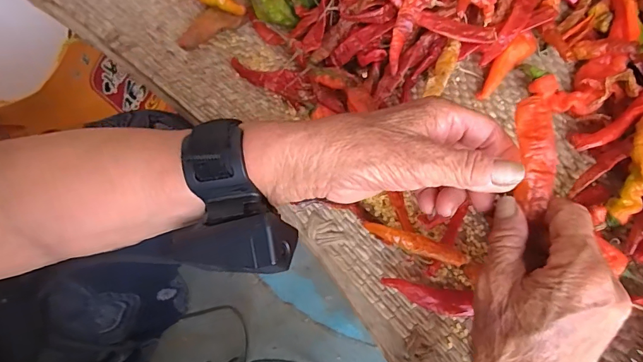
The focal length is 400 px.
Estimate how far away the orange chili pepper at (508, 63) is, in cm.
39.4
